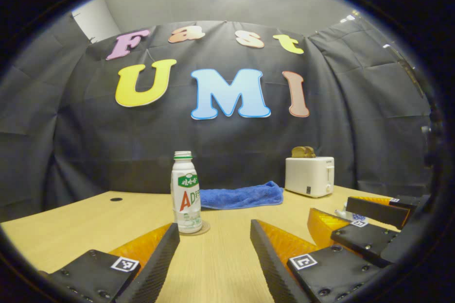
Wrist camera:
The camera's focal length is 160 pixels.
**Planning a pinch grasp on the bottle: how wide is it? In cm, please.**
The span of the bottle from edge to edge is 6 centimetres.

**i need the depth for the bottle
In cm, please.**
The bottle lies at roughly 32 centimetres from the camera.

